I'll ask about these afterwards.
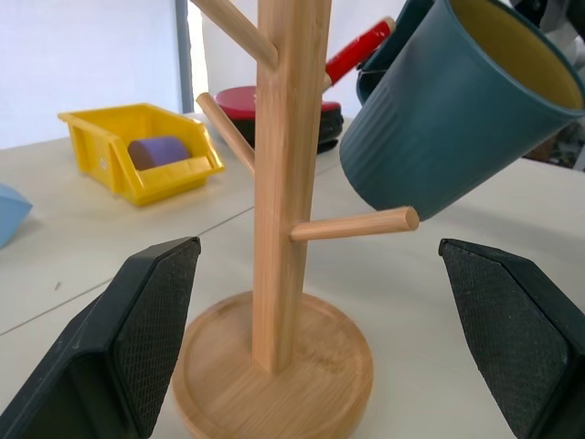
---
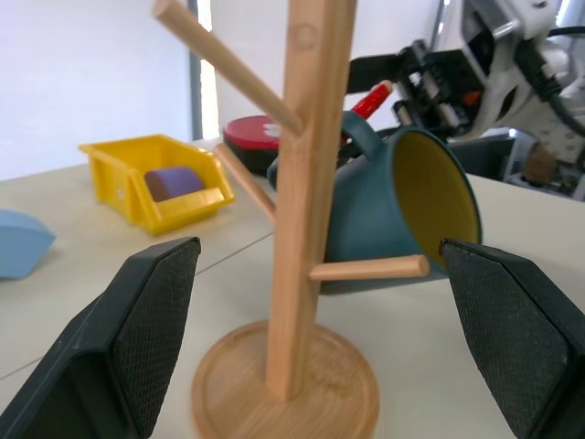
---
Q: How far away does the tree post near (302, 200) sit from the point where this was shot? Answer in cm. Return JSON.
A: {"answer_cm": 17}
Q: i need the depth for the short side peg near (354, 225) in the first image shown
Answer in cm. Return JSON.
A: {"answer_cm": 14}
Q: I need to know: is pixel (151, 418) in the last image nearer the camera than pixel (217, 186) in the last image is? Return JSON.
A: {"answer": true}
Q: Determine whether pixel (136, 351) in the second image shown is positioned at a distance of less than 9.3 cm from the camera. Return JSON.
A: {"answer": true}
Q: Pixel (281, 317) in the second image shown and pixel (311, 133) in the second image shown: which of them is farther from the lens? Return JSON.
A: {"answer": "pixel (281, 317) in the second image shown"}
